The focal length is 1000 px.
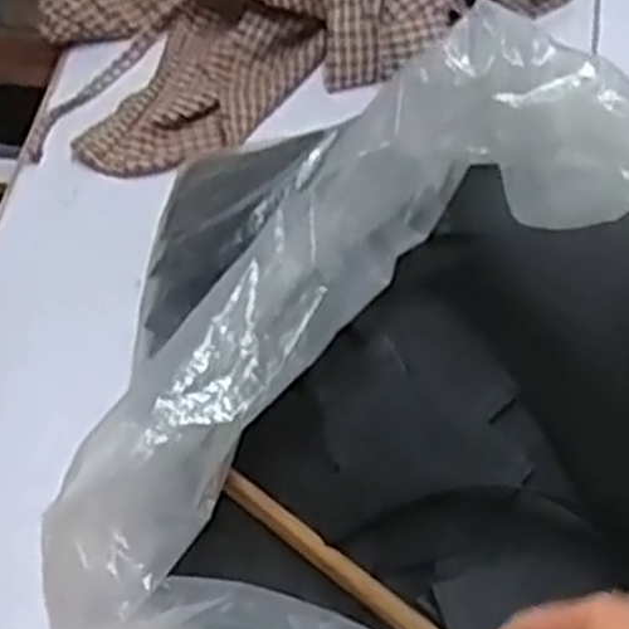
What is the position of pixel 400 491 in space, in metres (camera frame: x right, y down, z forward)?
(0.042, 0.087, 0.477)

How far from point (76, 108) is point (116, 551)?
16.04 inches

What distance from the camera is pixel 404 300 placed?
0.517 metres

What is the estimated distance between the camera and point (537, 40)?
0.441 metres

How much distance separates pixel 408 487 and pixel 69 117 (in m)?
0.406

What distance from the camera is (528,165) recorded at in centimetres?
46.2

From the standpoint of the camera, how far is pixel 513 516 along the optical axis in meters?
0.482

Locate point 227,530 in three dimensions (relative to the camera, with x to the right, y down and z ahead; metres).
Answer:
(-0.043, 0.107, 0.482)

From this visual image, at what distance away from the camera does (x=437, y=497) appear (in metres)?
0.480

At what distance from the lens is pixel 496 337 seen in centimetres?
51.4

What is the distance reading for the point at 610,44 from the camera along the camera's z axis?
0.720m

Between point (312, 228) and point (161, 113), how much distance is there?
313 mm

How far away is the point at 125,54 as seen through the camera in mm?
782

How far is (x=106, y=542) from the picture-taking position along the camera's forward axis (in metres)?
0.436

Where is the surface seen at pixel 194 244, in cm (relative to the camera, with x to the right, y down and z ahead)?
(-6.7, -3.6, 57.9)
